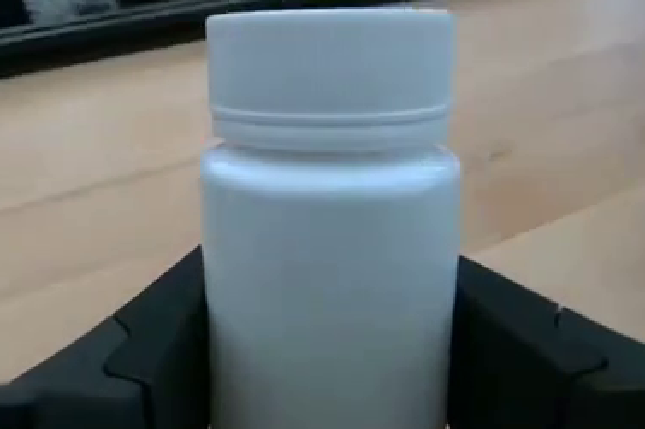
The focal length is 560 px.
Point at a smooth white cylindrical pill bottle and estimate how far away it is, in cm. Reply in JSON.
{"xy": [331, 243], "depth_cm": 7.3}
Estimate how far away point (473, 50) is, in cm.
30.4
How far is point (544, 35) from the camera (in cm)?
32.3
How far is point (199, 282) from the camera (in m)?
0.086
